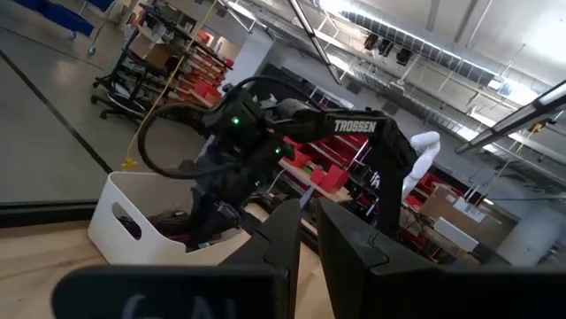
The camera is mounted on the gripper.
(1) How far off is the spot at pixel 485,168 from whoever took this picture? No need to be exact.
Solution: 4.1 m
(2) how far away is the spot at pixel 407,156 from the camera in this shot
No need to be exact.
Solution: 0.6 m
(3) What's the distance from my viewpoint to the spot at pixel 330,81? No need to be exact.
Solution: 4.6 m
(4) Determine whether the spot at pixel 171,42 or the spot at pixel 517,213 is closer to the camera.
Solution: the spot at pixel 171,42
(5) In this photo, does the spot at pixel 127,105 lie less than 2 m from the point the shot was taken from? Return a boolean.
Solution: false
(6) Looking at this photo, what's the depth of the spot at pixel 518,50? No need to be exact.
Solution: 2.5 m
